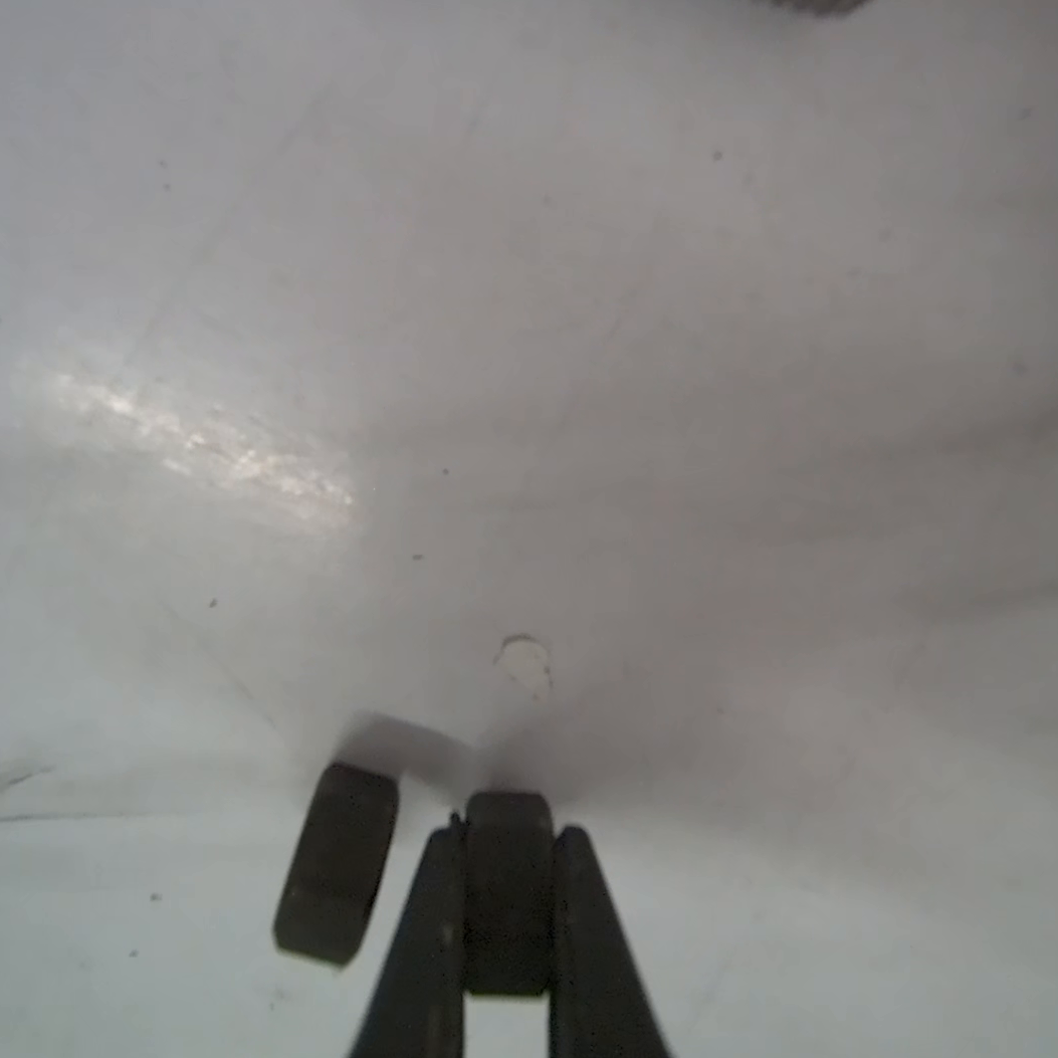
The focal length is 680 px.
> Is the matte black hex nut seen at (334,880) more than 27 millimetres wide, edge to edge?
No
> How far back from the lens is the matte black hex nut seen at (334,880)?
8.9 centimetres
